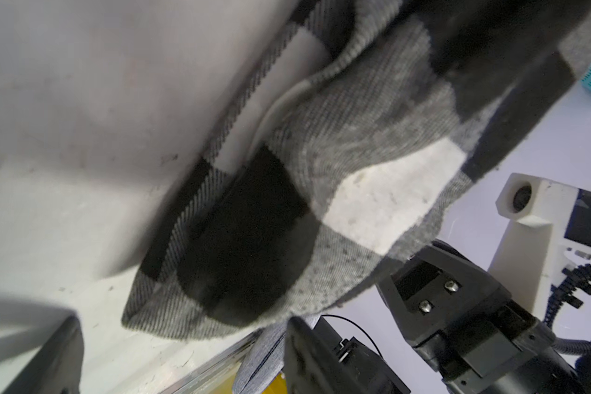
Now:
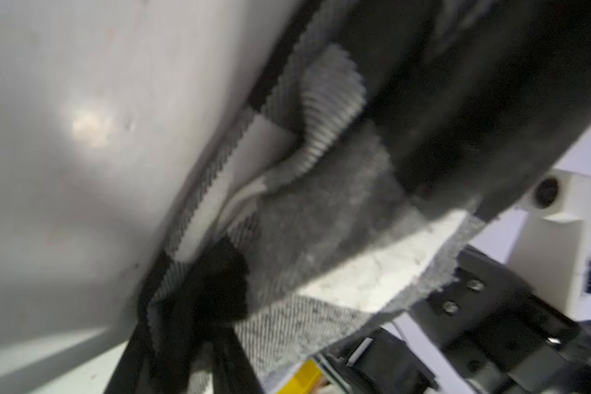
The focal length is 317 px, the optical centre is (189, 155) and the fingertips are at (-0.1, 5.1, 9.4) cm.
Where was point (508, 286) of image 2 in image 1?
[483, 288]
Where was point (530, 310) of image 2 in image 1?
[504, 315]
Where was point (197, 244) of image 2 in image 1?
[235, 154]
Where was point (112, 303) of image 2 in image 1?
[148, 192]
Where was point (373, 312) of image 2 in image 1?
[382, 254]
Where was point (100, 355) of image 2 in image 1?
[119, 274]
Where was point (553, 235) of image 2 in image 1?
[527, 240]
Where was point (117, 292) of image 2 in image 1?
[155, 180]
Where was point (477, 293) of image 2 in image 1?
[453, 294]
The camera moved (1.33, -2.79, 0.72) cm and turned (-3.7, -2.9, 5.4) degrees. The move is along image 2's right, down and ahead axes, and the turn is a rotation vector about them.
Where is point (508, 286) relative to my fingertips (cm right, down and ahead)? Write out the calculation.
Same point in image 1: (483, 288)
Lens distortion: small
Corrected for the turn = (483, 288) rotated by (3.7, 2.9, -5.4) degrees = (518, 241)
Shift in y = 241 - 286 = -45 px
Pixels from centre = 241 - 155 = 86 px
Depth = (focal length × move down - pixels from centre × move ahead) / shift = (317 × (-2.79) - 86 × 0.72) / (-45) = (-884.43 - 61.92) / (-45) = -946.35 / (-45) = 21.0 cm
Right of the camera ≈ 21.3 cm
Down from the camera ≈ 8.1 cm
From the fingertips = (right, down, depth) - fingertips = (21.3, 8.1, 21.0) - (-0.1, 5.1, 9.4) = (21.4, 3.0, 11.6) cm
Is that point where the fingertips would close? no
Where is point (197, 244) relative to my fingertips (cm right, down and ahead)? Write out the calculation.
Same point in image 1: (235, 154)
Lens distortion: small
Corrected for the turn = (235, 154) rotated by (3.7, 2.9, -5.4) degrees = (250, 128)
Shift in y = 128 - 244 = -116 px
Pixels from centre = 128 - 155 = -27 px
Depth = (focal length × move down - pixels from centre × move ahead) / shift = (317 × (-2.79) - (-27) × 0.72) / (-116) = (-884.43 - (-19.44)) / (-116) = -864.99 / (-116) = 7.5 cm
Right of the camera = (x - centre x) × depth / focal length = (197 - 189) × 7.5 / 317 = 0.2 cm
Down from the camera = (y - centre y) × depth / focal length = (244 - 155) × 7.5 / 317 = 2.1 cm
From the fingertips = (right, down, depth) - fingertips = (0.2, 2.1, 7.5) - (-0.1, 5.1, 9.4) = (0.3, -3.0, -1.9) cm
Is that point where the fingertips would close? no
